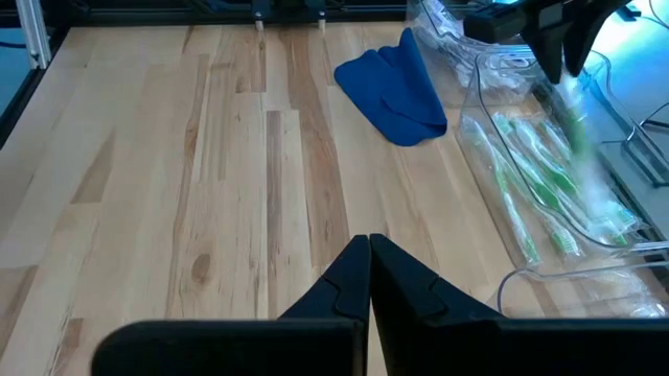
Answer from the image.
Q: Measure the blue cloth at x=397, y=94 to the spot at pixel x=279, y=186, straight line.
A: About 22.7 centimeters
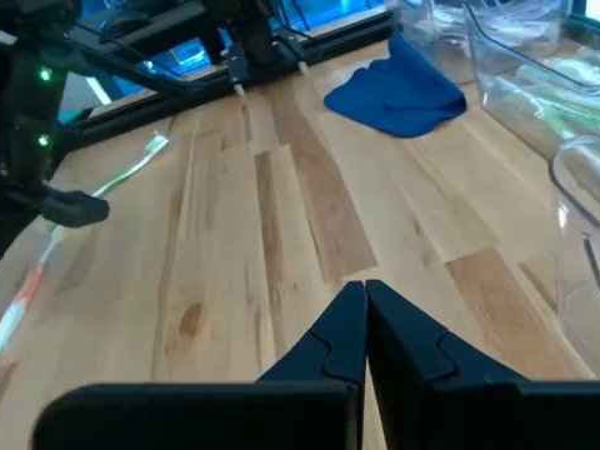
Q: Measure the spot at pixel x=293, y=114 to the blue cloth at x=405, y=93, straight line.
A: About 14.9 centimeters
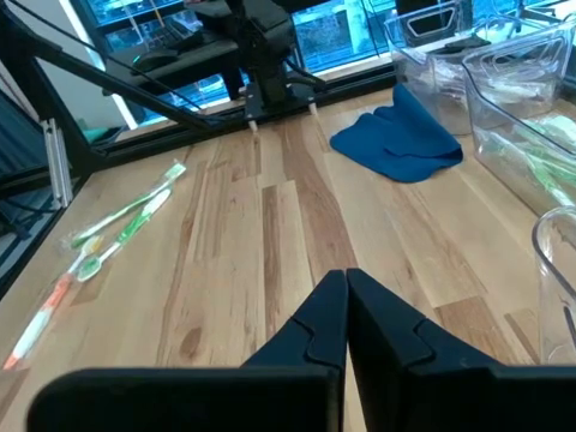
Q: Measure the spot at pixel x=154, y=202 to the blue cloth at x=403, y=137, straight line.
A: About 34.7 centimeters
